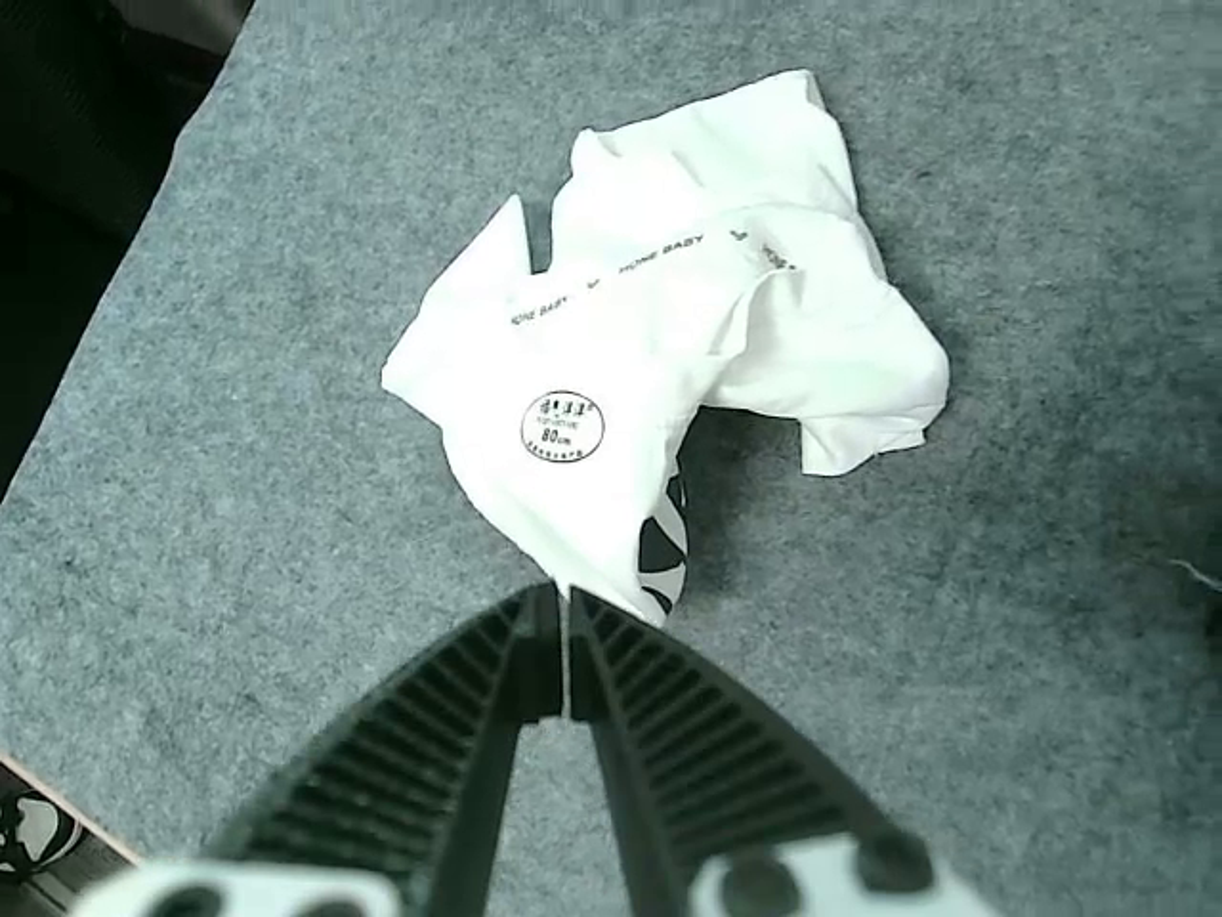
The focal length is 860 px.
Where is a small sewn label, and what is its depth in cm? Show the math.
Position in the image: (562, 425)
Opposite edges: (563, 390), (563, 461)
Size in pixels = 461 - 390 = 71 px
Physical size ~ 2.2 cm
Distance from the camera = focal length * physical size / size in pixels = 860 * 2.2 / 71 = 26.6 cm
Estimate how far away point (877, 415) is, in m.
0.28
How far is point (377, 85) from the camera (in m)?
0.38
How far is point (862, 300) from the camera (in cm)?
27.1
